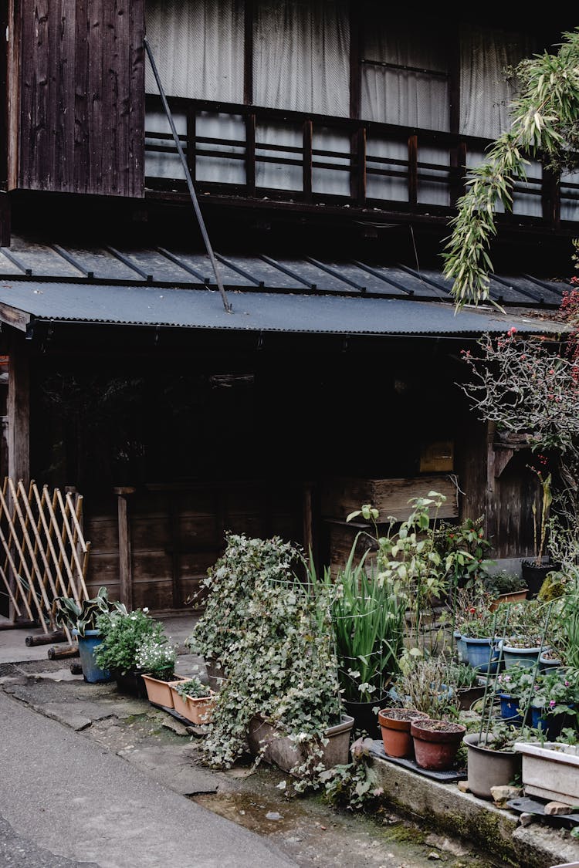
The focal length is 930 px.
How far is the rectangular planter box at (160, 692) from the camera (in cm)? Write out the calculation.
Endpoints: (143, 679), (185, 679)
Real size: about 30.2 cm
Size in pixels = 185 - 143 = 42 px
Depth = focal length * real size / size in pixels = 930 * 30.2 / 42 = 668.7 cm
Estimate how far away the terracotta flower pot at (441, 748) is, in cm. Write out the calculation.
Endpoints: (410, 733), (465, 733)
Real size: about 28.1 cm
Size in pixels = 465 - 410 = 55 px
Depth = focal length * real size / size in pixels = 930 * 28.1 / 55 = 475.1 cm
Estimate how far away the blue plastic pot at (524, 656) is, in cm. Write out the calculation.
Endpoints: (502, 654), (541, 652)
Real size: about 22.5 cm
Size in pixels = sqrt((541 - 502)^2 + (654 - 652)^2) = 39 px
Depth = focal length * real size / size in pixels = 930 * 22.5 / 39 = 536.5 cm
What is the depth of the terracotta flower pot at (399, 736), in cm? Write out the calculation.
Endpoints: (402, 708), (402, 758)
Real size: about 27.3 cm
Size in pixels = 758 - 708 = 50 px
Depth = focal length * real size / size in pixels = 930 * 27.3 / 50 = 507.8 cm
